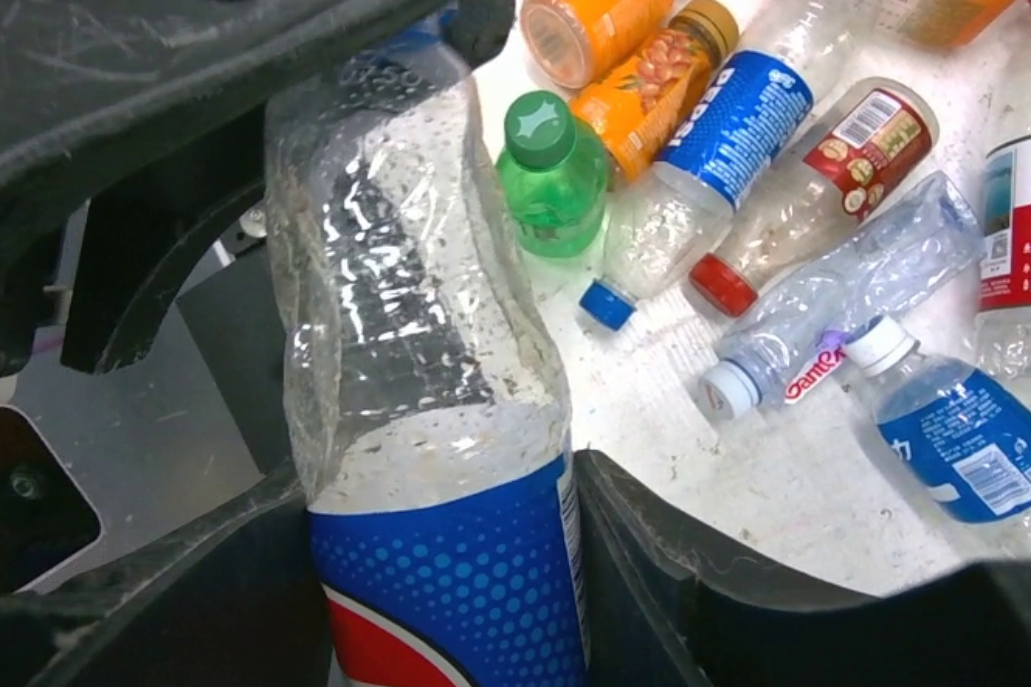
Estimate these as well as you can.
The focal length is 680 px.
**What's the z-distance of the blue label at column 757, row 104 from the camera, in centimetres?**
36.6 cm.

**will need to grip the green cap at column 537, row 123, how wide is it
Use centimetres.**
3.0 cm.

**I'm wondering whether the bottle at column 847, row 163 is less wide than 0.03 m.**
Nope.

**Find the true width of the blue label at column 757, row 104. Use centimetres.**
5.2 cm.

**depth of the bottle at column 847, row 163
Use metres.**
0.363 m.

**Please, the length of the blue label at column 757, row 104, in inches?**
3.0 in.

